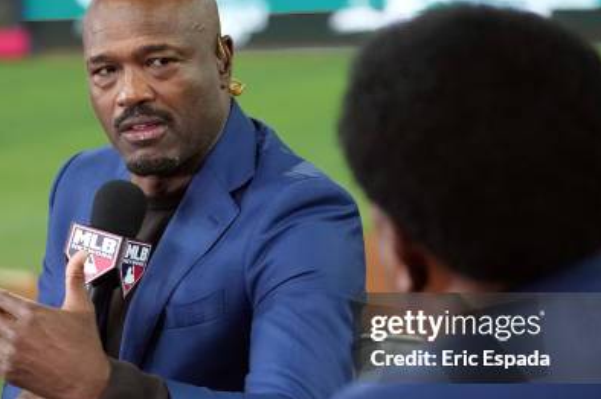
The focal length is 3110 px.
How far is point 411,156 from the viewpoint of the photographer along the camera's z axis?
321 centimetres

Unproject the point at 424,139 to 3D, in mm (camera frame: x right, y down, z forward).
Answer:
(128, -62, 3192)

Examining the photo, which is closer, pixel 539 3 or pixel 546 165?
pixel 546 165

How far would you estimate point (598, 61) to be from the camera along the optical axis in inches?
129

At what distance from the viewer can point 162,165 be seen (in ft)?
21.5

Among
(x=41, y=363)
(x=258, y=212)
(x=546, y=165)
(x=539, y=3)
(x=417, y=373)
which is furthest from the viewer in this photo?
(x=539, y=3)

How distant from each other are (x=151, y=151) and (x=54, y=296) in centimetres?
53

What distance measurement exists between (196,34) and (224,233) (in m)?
0.58

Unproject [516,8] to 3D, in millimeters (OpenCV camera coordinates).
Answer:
(243, -216, 3509)

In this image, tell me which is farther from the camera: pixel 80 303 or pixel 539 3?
pixel 539 3

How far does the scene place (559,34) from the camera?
330 cm

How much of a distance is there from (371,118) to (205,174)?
10.5 feet

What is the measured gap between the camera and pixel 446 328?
12.0 ft

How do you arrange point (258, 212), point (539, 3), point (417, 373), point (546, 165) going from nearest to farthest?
1. point (546, 165)
2. point (417, 373)
3. point (258, 212)
4. point (539, 3)

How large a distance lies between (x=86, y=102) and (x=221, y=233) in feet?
116

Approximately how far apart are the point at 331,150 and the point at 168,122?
27836 mm

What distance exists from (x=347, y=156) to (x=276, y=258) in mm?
2659

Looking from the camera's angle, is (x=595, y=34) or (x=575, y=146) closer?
(x=575, y=146)

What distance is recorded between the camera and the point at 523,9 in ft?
11.4

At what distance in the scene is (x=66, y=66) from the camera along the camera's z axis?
1962 inches

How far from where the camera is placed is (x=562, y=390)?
128 inches

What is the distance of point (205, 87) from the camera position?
21.9ft

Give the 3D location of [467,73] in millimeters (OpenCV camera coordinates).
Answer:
(172, -129, 3201)
